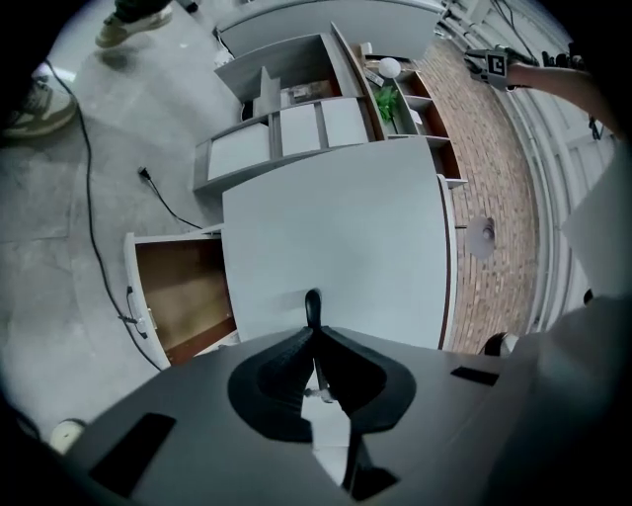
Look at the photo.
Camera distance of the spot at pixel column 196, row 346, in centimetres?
30.3 centimetres
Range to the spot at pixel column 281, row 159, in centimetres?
41.8 centimetres
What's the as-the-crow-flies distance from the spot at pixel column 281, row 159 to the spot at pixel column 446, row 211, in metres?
0.452 metres
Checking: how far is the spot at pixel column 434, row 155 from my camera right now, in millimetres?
659 millimetres
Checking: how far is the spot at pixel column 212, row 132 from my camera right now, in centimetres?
55.1 centimetres
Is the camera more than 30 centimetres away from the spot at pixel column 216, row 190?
yes
